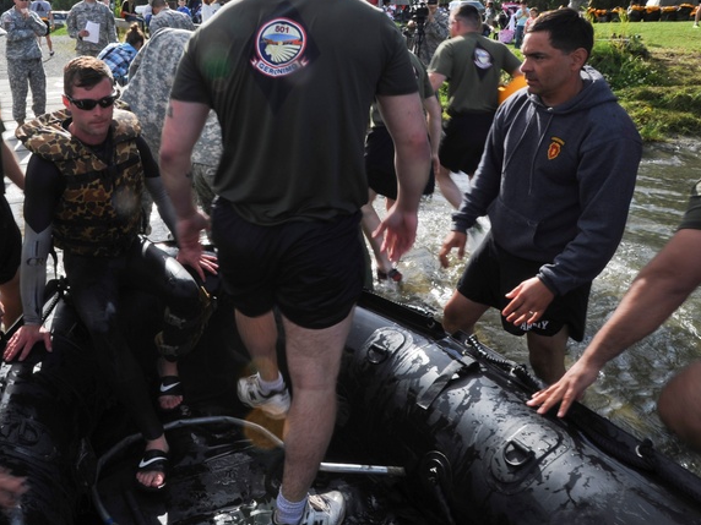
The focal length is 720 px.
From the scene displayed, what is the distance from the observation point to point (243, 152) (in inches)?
97.0

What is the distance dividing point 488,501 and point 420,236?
5.00 m

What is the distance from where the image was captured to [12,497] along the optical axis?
2.23 m

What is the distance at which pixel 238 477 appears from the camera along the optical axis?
134 inches

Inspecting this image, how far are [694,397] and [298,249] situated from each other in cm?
152

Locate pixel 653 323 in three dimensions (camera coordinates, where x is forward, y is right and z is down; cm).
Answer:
(267, 104, 21)

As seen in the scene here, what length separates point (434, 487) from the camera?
3.01 m

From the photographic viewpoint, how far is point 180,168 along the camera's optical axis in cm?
267

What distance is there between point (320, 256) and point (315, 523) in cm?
108

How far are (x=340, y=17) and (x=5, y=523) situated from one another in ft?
6.62

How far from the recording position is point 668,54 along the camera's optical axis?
16346mm

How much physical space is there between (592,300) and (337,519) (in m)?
3.99

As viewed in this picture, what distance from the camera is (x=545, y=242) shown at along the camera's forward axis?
11.2ft

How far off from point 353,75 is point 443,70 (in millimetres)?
3823

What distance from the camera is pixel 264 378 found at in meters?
3.12

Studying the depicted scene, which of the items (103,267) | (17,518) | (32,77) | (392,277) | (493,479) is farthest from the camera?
(32,77)

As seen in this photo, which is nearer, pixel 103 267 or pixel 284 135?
pixel 284 135

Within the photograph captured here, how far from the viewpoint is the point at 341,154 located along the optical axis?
2.44m

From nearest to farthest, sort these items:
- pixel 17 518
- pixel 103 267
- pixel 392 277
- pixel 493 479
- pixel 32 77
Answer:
pixel 17 518
pixel 493 479
pixel 103 267
pixel 392 277
pixel 32 77

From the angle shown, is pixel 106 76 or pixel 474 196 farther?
pixel 474 196

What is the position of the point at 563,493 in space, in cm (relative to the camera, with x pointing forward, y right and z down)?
(263, 72, 80)

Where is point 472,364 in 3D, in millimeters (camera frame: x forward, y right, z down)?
(3221, 514, 436)

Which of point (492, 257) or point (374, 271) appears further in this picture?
point (374, 271)
